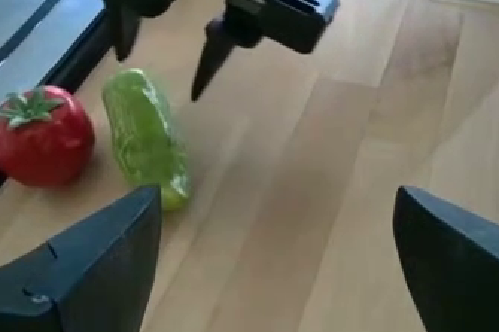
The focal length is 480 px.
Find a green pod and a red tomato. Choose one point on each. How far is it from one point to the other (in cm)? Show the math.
Green pod: pixel (145, 137), depth ≈ 32.5 cm
Red tomato: pixel (42, 131), depth ≈ 31.2 cm
Offset across the image ≈ 6.5 cm
Depth offset = 32.5 - 31.2 = 1.3 cm
Distance = √(offset across the image² + depth offset²) = √(6.5² + 1.3²) = 6.6 cm
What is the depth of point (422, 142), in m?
0.327
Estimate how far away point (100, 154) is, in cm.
36.4
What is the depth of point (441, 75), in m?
0.360
